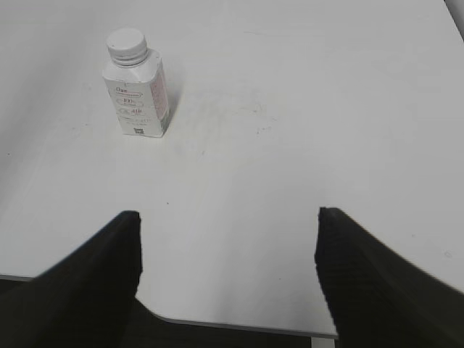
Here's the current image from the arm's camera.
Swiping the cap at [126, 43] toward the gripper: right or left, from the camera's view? right
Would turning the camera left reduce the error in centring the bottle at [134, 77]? yes
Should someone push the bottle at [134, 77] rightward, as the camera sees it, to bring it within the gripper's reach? yes
